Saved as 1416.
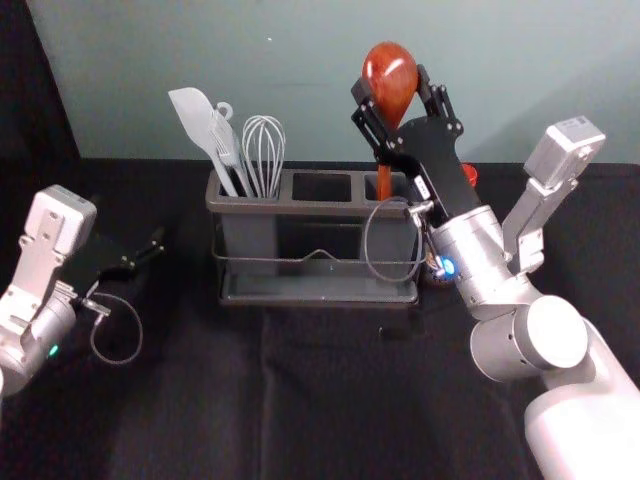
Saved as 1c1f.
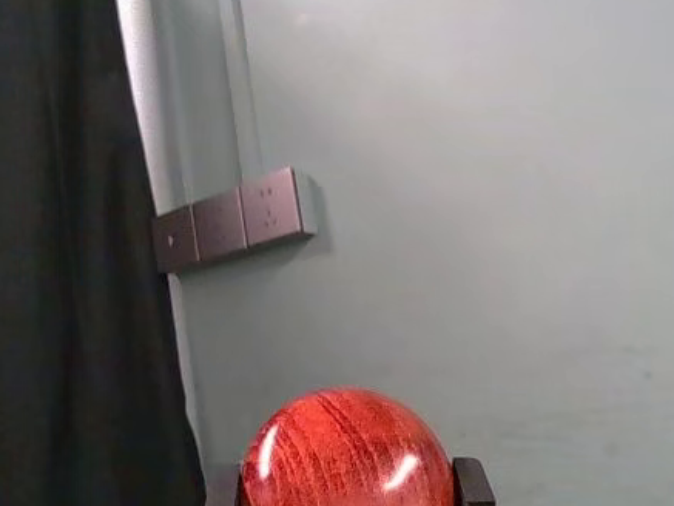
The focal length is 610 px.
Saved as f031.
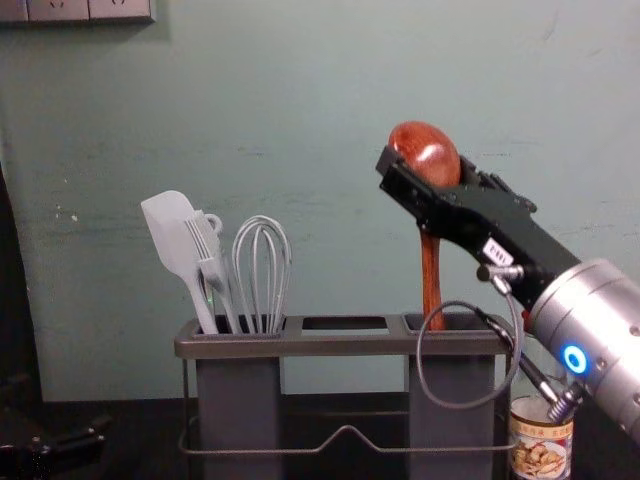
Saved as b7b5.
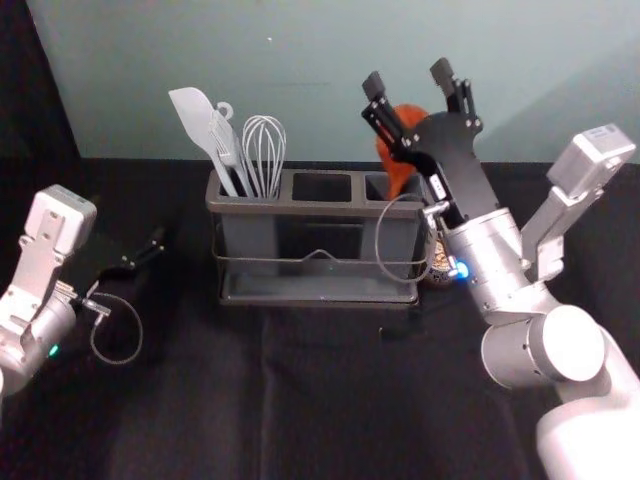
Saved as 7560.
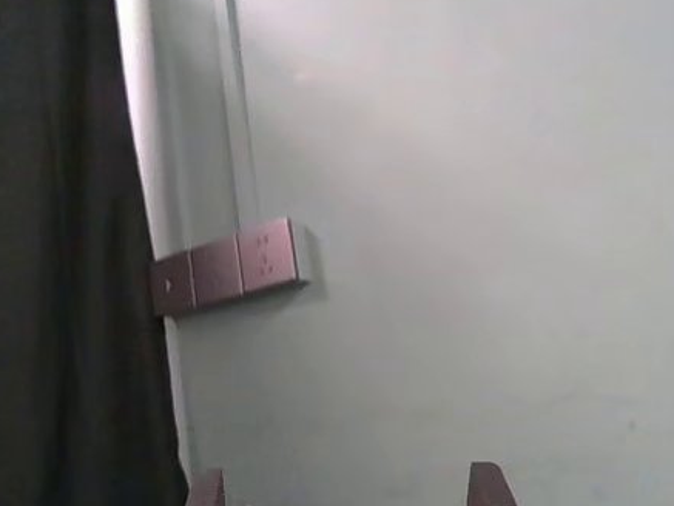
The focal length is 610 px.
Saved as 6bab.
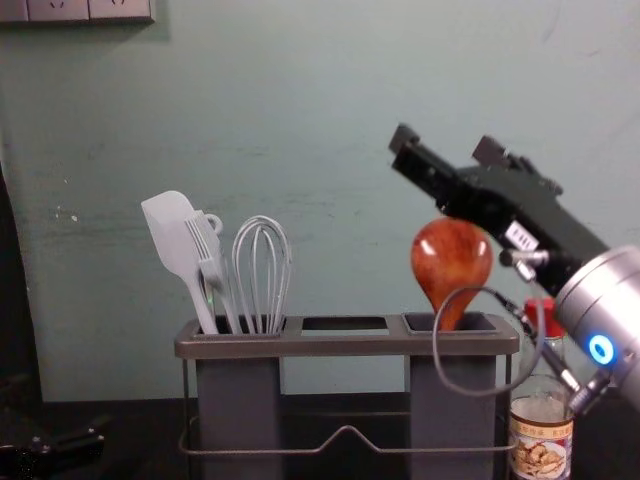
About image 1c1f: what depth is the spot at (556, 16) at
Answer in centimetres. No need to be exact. 65 centimeters
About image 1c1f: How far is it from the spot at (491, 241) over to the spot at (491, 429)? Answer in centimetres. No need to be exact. 21 centimeters
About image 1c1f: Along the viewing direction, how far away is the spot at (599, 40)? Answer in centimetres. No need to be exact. 63 centimeters
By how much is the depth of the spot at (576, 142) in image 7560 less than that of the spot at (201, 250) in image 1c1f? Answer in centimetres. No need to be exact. 17 centimeters
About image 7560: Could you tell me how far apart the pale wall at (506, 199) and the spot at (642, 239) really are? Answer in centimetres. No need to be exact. 14 centimeters
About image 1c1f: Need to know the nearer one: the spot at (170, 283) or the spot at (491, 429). the spot at (491, 429)
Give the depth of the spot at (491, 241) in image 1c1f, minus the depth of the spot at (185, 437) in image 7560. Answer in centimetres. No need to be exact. -20 centimeters
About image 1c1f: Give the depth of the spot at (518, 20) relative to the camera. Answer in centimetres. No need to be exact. 67 centimeters
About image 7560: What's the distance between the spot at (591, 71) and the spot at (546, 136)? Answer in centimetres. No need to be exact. 8 centimeters
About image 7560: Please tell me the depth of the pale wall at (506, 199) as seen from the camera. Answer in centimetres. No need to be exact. 70 centimeters
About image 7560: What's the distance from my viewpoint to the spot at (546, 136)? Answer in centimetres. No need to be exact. 68 centimeters
